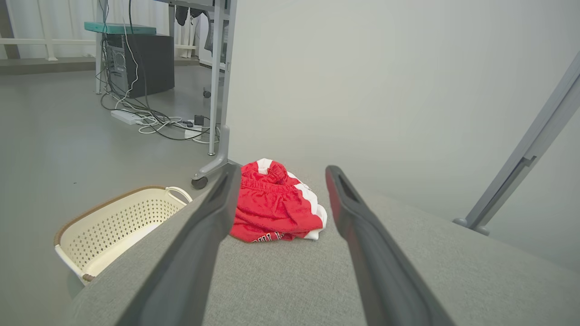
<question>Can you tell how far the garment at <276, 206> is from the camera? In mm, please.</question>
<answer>The depth is 355 mm.</answer>
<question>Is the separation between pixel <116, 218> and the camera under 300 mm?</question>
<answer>no</answer>
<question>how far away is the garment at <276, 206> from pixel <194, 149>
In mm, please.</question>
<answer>approx 1090 mm</answer>
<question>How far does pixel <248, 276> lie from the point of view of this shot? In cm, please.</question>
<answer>28.0 cm.</answer>
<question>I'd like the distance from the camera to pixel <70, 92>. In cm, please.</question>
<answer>Approximately 173.2 cm.</answer>
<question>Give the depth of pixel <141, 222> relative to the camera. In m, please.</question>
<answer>Somewhere near 0.719 m.</answer>
